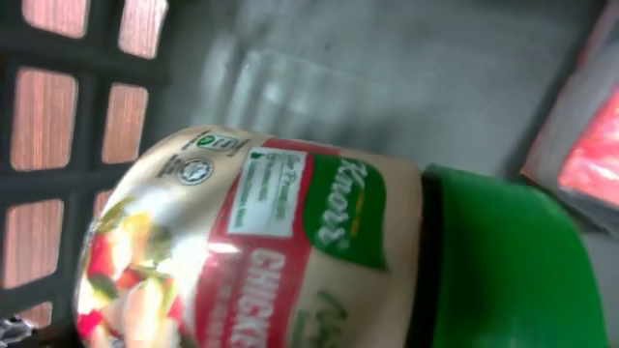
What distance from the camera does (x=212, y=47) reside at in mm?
113

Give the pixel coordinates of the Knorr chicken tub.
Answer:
(280, 241)

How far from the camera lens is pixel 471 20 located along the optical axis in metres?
0.092

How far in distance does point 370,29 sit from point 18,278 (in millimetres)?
127

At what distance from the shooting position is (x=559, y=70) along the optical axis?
8.7 centimetres

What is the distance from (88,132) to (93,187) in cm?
1.8

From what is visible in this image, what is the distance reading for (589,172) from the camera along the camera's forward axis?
0.070m

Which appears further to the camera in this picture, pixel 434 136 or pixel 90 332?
pixel 434 136

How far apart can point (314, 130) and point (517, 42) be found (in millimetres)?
66

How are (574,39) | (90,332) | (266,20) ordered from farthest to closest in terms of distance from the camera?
(266,20) > (574,39) > (90,332)

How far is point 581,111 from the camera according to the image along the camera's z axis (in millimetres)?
72

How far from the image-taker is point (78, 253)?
3.93 inches

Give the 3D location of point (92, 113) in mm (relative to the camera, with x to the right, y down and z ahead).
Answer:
(-62, -17, 89)

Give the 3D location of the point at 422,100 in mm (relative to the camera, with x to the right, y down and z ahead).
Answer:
(36, -24, 100)

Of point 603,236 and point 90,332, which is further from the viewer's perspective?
point 603,236

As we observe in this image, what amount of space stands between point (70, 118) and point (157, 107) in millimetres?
29

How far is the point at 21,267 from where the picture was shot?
8.6 centimetres

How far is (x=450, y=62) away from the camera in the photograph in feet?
0.316
